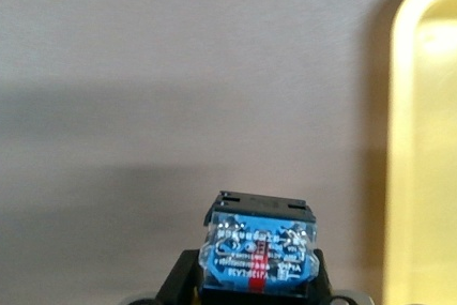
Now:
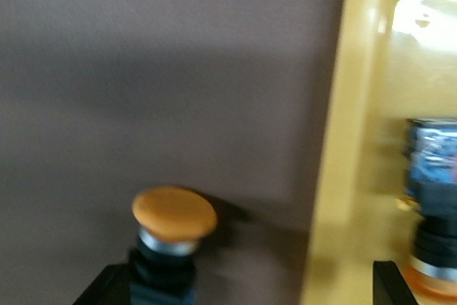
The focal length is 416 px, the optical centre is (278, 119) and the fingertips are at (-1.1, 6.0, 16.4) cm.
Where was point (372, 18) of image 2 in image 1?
[411, 47]
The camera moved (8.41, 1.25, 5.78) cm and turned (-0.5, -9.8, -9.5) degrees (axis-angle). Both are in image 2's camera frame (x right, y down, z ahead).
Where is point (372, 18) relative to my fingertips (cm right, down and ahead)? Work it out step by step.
In image 1: (411, 47)
Lens distortion: small
With the camera's turn undone = (411, 47) rotated by (0.5, 9.8, 9.5) degrees = (506, 69)
Disparity in x = 506 - 372 = 134 px
Pixels from centre = 506 - 278 = 228 px
Depth = (focal length · move right - pixels from centre · move ahead) / disparity = (416 · 8.41 - 228 · 5.78) / 134 = (3498.56 - 1317.84) / 134 = 2180.72 / 134 = 16.3 cm
Right of the camera = (x - centre x) · depth / focal length = (372 - 278) · 16.3 / 416 = 3.7 cm
Down from the camera = (y - centre y) · depth / focal length = (18 - 119) · 16.3 / 416 = -4.0 cm
From the fingertips = (right, down, depth) - fingertips = (3.7, -4.0, 16.3) - (-1.1, 6.0, 16.4) = (4.8, -10.0, -0.1) cm
Between the fingers? no
